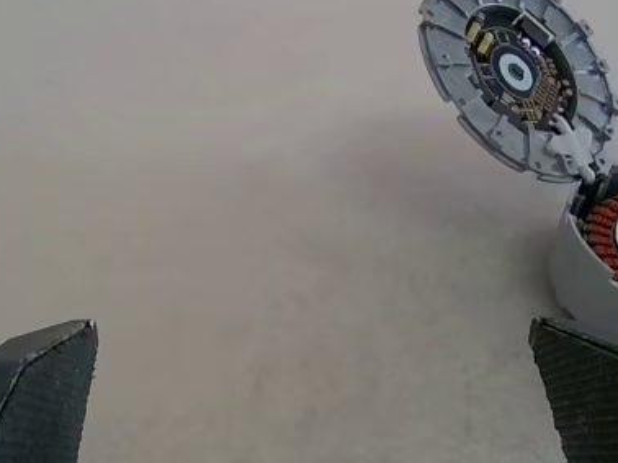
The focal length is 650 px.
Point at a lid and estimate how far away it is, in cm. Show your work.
Position in the image: (512, 59)
Endpoints: (465, 129), (574, 20)
Size in pixels = √((574 − 465)² + (129 − 20)²) = 154 px
Actual size ≈ 5.1 cm
Depth = focal length × actual size / size in pixels = 650 × 5.1 / 154 = 21.5 cm
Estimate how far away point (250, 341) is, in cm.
21.9
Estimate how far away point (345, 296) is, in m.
0.23
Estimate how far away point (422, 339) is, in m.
0.22
